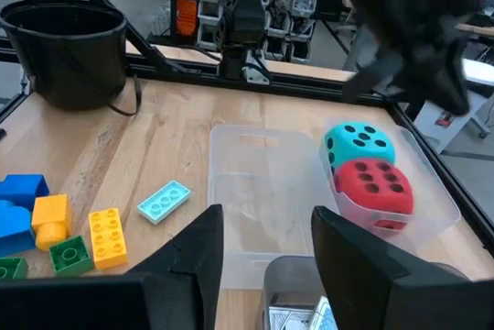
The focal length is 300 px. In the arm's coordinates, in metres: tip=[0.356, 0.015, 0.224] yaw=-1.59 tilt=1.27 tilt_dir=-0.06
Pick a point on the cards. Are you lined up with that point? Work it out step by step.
Cards: pixel (299, 315)
Where the gripper would land if lowered vertically: below the picture
Gap right in the picture ≈ 0.072 m
Gap up in the picture ≈ 0.059 m
Picture right, in the arm's axes = (cos(yaw), sin(yaw)) = (cos(-1.59), sin(-1.59)) = (-0.019, -1.000)
Picture up, in the arm's axes = (-sin(yaw), cos(yaw)) = (1.000, -0.019)
Move = gap right * picture right + gap up * picture up = 0.072 * (-0.019, -1.000) + 0.059 * (1.000, -0.019) = (0.058, -0.073) m
Target = tip + move = (0.356, 0.015) + (0.058, -0.073) = (0.414, -0.058) m
Length of the move = sqrt(0.058^2 + (-0.073)^2) = 0.093 m
Lined up (within 0.02 m)? 0.093 >= 0.02, so no
